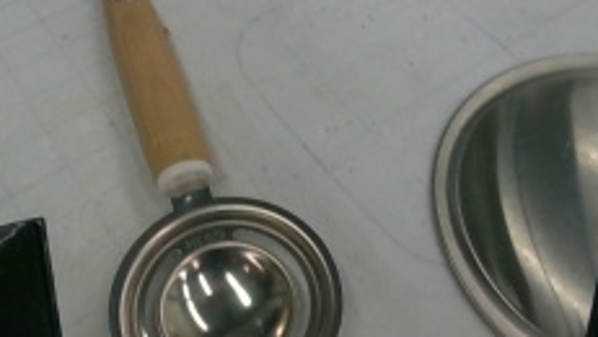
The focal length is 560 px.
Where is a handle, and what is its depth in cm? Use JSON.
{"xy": [148, 68], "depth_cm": 21.6}
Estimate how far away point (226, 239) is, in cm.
18.9
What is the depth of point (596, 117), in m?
0.214
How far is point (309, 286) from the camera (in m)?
0.181
